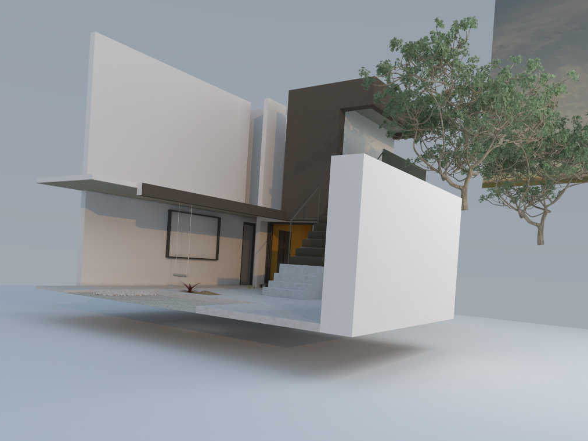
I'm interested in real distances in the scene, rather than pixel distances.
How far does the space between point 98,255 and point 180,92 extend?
5.01m

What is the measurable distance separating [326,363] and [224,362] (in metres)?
1.60

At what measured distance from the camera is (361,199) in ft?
21.7

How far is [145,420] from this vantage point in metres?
4.60

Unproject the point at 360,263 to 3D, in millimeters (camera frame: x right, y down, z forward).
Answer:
(858, 560, 6620)

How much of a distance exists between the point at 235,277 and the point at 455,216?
26.8ft

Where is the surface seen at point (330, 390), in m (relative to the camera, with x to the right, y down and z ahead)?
(0.45, 2.10, 6.18)

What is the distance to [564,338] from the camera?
13276mm

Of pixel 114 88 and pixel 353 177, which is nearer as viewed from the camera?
pixel 353 177

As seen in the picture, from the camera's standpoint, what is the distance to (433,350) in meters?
9.85

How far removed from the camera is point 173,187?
14007 millimetres

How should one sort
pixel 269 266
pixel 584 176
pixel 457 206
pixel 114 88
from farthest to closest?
1. pixel 584 176
2. pixel 269 266
3. pixel 114 88
4. pixel 457 206

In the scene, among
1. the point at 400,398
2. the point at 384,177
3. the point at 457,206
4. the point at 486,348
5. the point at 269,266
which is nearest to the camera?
the point at 400,398

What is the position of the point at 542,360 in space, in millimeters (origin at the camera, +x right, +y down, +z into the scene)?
(4668, 2625, 9420)

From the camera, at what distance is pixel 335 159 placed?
6.89 m

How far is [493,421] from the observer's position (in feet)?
17.3

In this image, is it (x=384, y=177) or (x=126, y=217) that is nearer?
(x=384, y=177)

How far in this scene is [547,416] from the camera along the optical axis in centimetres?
561

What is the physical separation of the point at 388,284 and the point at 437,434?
285 centimetres

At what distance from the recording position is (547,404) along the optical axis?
6159 mm

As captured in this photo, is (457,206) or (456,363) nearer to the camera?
(456,363)

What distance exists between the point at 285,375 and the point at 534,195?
12447mm

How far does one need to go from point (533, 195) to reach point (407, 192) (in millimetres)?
11941
